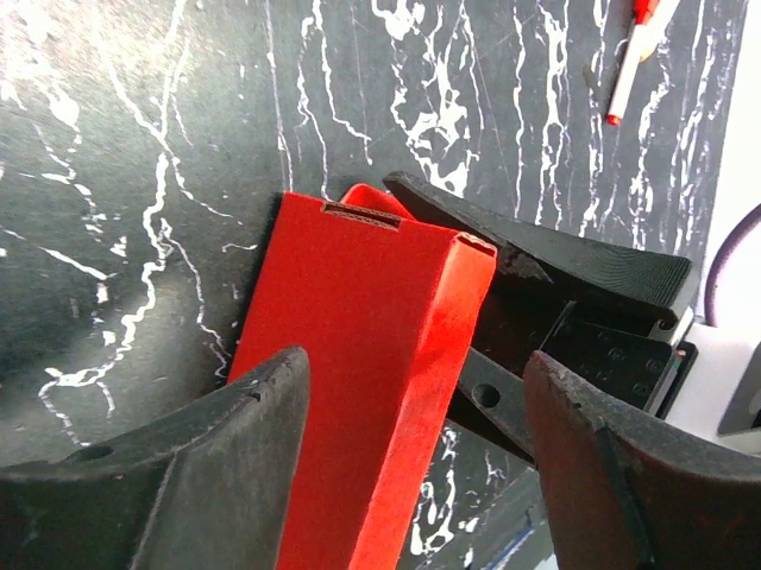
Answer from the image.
Distance, please: fingertips to the red box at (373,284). Measure in inches. Answer in JSON. Answer: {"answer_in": 1.0}
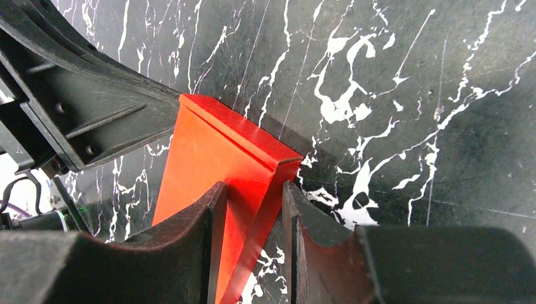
Distance, please: fingertips to the red paper box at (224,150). Measure in inches. Answer in JSON. Answer: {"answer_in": 1.0}
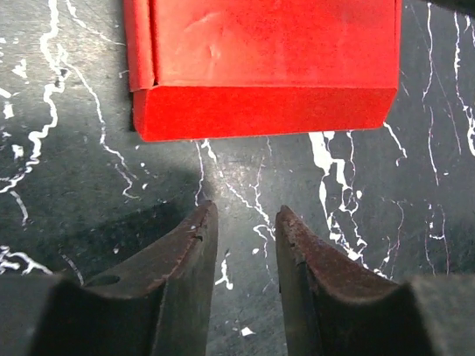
Distance, please: fingertips to the red box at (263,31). Measure in inches. Answer in JSON. Answer: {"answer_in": 2.8}
